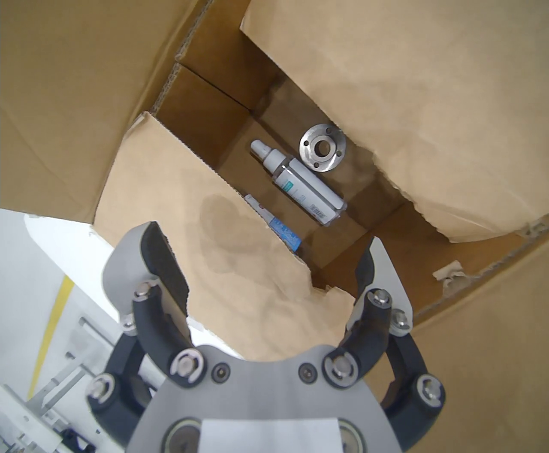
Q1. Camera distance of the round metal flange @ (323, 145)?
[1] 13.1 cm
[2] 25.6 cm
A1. 2

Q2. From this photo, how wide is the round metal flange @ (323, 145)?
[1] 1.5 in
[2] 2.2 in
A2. 2

